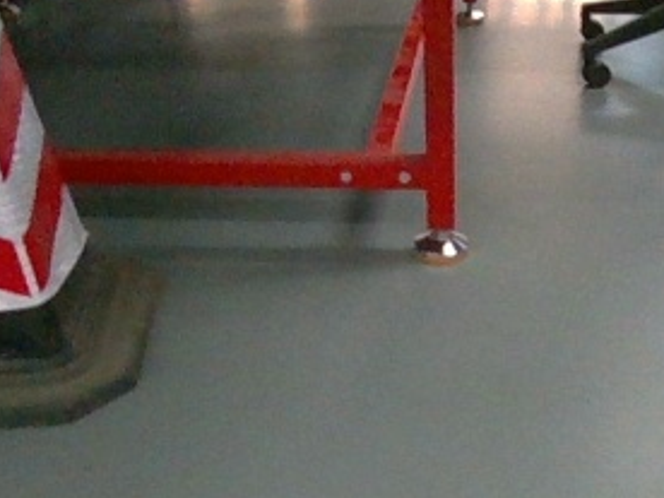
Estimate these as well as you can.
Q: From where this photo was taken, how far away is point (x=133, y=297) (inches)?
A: about 51.0 inches
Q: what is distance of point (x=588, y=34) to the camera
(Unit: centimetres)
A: about 238.5 centimetres
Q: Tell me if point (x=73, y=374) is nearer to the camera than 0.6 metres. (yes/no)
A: no
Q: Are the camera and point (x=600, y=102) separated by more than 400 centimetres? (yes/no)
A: no
